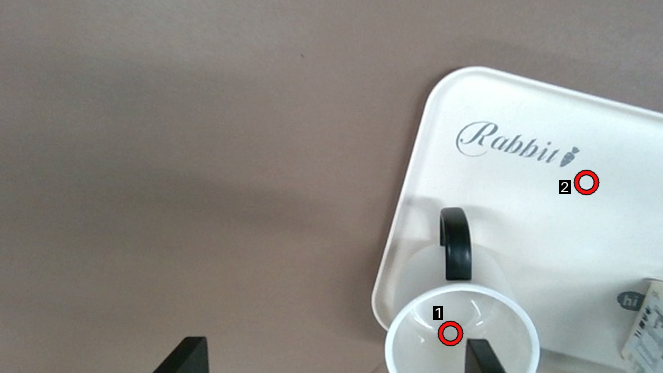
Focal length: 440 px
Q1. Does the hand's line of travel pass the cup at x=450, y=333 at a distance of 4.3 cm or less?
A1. No

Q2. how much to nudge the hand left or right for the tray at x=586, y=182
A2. Right 17 cm

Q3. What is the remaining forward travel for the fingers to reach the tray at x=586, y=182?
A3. 16 cm

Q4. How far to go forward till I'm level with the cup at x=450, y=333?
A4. 19 cm

